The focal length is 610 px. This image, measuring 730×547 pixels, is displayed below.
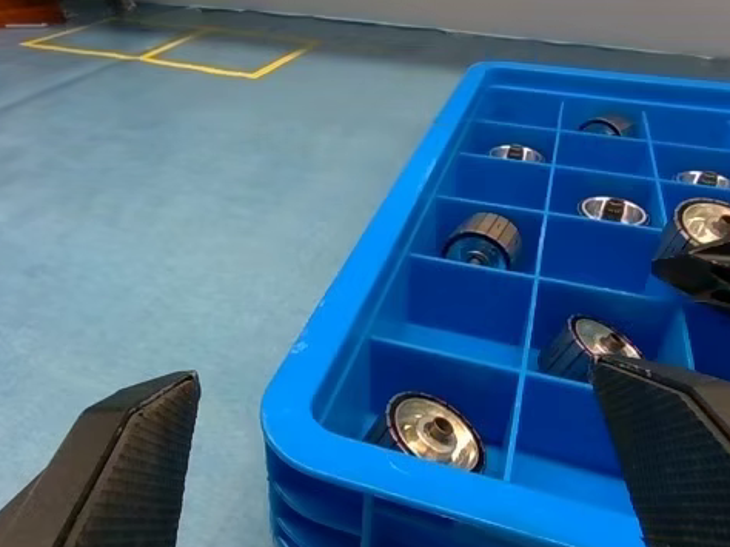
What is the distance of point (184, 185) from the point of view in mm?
388

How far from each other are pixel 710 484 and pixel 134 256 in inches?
11.65

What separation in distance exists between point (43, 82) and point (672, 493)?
621mm

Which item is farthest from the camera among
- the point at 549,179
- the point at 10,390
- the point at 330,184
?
the point at 330,184

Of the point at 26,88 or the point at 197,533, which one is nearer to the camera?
the point at 197,533

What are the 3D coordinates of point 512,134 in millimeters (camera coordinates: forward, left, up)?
(376, -89, 84)

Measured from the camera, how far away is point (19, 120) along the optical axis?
47.7 cm

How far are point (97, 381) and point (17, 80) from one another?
1.470 ft

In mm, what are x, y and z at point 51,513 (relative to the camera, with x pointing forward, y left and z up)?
(62, 33, -26)

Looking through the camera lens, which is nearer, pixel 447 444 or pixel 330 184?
pixel 447 444

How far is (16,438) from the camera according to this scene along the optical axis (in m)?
0.21

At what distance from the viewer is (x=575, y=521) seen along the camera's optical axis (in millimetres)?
127

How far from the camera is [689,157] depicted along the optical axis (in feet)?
1.16

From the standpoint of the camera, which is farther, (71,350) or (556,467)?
(71,350)

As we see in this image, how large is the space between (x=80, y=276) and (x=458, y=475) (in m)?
0.23

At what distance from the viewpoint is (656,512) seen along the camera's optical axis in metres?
0.09

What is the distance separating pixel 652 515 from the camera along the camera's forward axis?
87 mm

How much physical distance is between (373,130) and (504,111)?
102 millimetres

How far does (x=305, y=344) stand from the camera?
6.69 inches

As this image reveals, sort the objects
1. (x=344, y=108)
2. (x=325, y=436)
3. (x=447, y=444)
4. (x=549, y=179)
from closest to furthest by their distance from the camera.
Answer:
(x=325, y=436)
(x=447, y=444)
(x=549, y=179)
(x=344, y=108)

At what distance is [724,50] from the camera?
25.09 inches

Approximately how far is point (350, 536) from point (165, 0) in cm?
88.6

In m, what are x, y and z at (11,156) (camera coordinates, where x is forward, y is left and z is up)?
(0.417, 0.248, 0.082)
